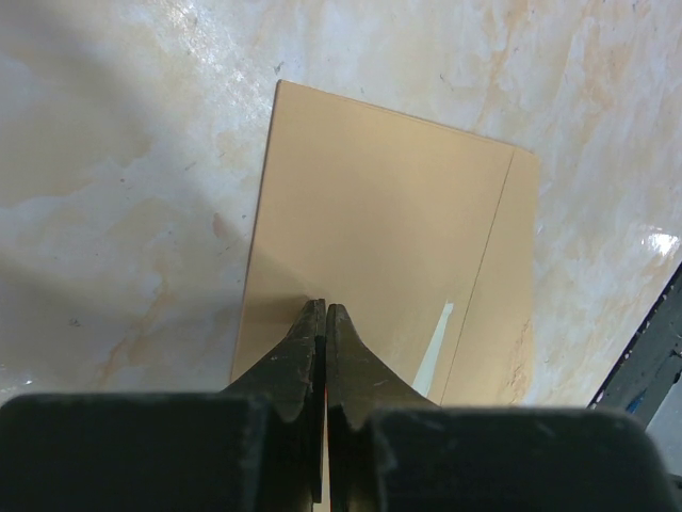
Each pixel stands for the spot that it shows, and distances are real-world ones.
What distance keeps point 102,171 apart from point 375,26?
86 mm

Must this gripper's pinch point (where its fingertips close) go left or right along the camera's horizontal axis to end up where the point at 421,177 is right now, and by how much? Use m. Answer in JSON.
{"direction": "right", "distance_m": 0.034}

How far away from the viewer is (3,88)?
87mm

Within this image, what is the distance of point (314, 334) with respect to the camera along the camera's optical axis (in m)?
0.111

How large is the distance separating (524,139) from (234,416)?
191 mm

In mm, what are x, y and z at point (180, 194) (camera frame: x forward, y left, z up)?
(115, 41, 15)

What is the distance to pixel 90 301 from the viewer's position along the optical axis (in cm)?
10.9

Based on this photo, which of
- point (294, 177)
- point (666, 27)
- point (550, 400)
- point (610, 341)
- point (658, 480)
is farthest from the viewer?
point (610, 341)

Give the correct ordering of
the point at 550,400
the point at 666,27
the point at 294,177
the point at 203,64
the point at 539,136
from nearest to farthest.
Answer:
the point at 203,64 → the point at 294,177 → the point at 539,136 → the point at 666,27 → the point at 550,400

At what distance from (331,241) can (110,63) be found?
7.7 centimetres

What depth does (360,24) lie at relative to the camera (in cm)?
13.1

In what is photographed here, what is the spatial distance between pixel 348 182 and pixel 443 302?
0.075 metres

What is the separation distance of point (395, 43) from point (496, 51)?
0.048 meters

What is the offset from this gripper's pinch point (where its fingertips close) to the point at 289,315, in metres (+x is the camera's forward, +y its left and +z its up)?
(-0.004, 0.010, 0.001)

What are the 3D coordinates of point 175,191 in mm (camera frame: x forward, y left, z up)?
(113, 42, 16)

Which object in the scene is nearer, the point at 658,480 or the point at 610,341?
the point at 658,480

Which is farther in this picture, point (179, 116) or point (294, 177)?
point (294, 177)

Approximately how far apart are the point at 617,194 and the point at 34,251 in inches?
10.78

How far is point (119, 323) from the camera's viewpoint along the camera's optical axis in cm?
11.5

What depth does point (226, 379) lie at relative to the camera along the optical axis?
5.48 inches

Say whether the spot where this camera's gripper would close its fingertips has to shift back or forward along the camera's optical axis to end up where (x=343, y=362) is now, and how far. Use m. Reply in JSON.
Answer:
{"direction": "back", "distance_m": 0.055}

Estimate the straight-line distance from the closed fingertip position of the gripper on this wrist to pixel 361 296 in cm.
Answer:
1.9

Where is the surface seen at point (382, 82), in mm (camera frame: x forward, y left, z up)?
(142, -12, 53)

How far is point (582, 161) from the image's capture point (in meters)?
0.225

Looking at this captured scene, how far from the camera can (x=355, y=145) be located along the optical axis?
0.464 ft

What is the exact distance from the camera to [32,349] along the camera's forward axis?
0.104 m

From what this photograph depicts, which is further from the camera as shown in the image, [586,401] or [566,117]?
[586,401]
